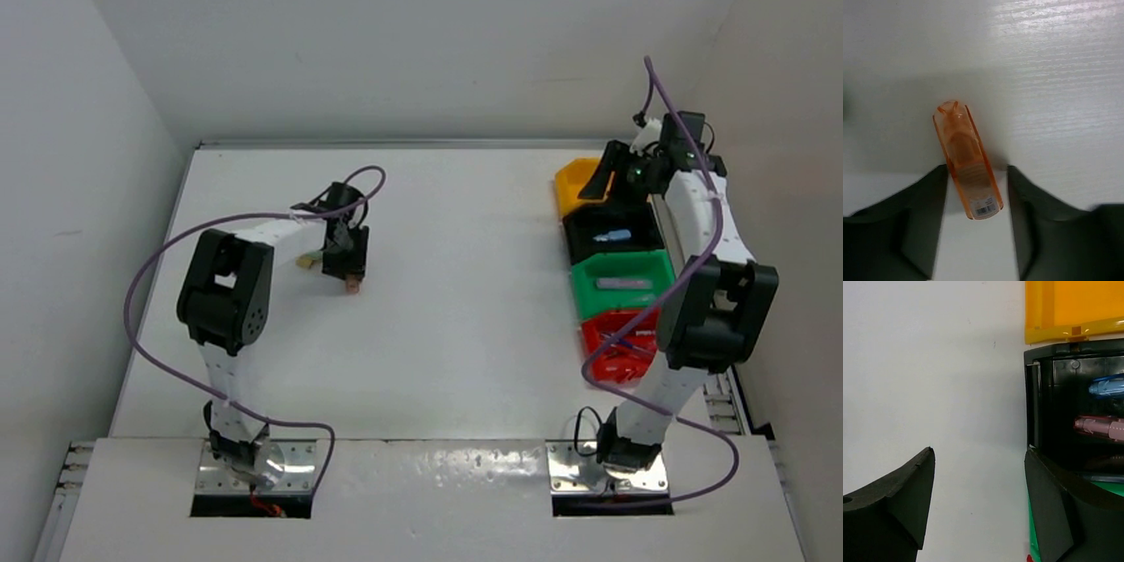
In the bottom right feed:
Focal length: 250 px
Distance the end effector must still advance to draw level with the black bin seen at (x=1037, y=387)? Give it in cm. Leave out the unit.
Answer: 10.8
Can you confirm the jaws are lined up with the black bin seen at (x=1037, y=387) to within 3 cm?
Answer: No.
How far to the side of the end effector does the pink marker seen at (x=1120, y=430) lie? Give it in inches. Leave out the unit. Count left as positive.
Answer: -5.6
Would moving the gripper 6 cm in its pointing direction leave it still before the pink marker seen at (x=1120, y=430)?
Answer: Yes.
